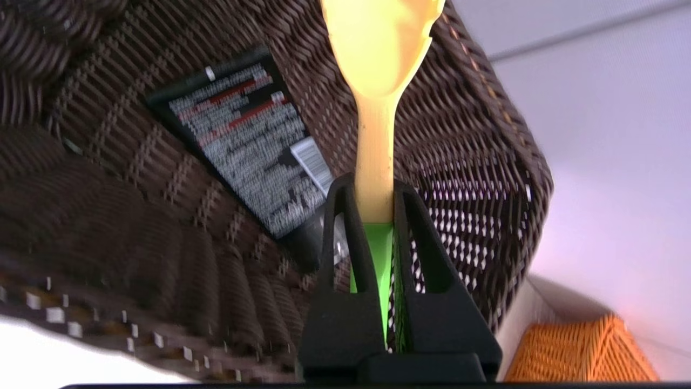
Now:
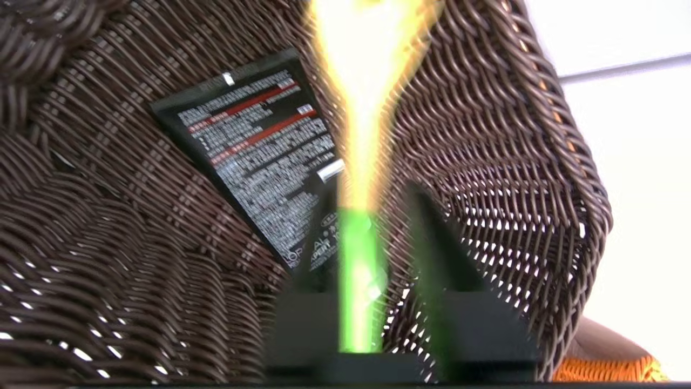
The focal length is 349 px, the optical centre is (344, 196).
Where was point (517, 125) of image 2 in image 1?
[461, 102]
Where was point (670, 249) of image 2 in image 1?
[606, 206]
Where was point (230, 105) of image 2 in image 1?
[213, 95]
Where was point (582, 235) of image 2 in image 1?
[529, 198]
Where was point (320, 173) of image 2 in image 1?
[293, 148]
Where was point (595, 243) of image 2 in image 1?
[539, 204]
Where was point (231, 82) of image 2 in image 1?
[212, 75]
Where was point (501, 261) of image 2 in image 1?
[462, 226]
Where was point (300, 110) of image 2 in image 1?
[273, 96]
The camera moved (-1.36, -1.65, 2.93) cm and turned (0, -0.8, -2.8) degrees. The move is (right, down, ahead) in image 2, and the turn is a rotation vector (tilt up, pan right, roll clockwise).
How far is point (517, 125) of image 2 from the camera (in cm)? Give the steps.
Match in image 1: (461, 102)
Lens distortion: small
Without the rotation = (461, 102) rotated by (0, 0.8, 2.8) degrees = (471, 108)
Parallax in x = 471 - 517 = -46 px
Pixels from centre = 471 - 344 = 127 px
Depth = (focal length * move right - pixels from centre * move ahead) / parallax = (349 * (-1.36) - 127 * 2.93) / (-46) = (-474.64 - 372.11) / (-46) = -846.75 / (-46) = 18.4 cm
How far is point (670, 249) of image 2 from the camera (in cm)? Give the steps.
Match in image 1: (606, 206)
Lens distortion: small
Without the rotation = (606, 206) rotated by (0, 0.8, 2.8) degrees = (613, 219)
Parallax in x = 613 - 670 = -57 px
Pixels from centre = 613 - 344 = 269 px
Depth = (focal length * move right - pixels from centre * move ahead) / parallax = (349 * (-1.36) - 269 * 2.93) / (-57) = (-474.64 - 788.17) / (-57) = -1262.81 / (-57) = 22.2 cm
